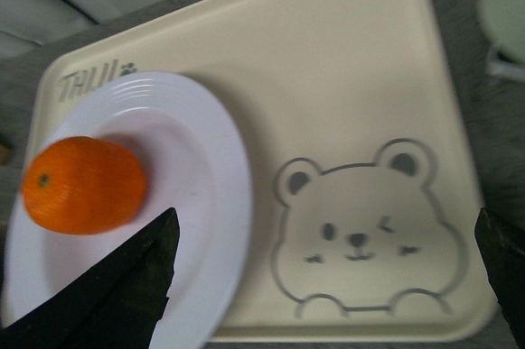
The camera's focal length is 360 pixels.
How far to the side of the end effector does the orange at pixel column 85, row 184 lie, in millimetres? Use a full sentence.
Measured sideways from the fingers, the position of the orange at pixel column 85, row 184 is 142 millimetres left.

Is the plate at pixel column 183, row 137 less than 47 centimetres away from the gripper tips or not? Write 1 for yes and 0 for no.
1

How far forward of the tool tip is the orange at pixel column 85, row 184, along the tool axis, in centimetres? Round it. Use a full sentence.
The approach depth from the fingertips to the orange at pixel column 85, row 184 is about 11 centimetres.

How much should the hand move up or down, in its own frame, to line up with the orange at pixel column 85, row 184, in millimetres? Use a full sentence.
The TCP, moving up or down in the tool frame to center on the orange at pixel column 85, row 184, needs to go 74 millimetres down.

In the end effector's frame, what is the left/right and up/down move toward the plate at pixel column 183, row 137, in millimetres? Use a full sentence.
In the end effector's frame, pointing the fingers straight at the plate at pixel column 183, row 137 calls for a shift of 92 millimetres left and 72 millimetres down.

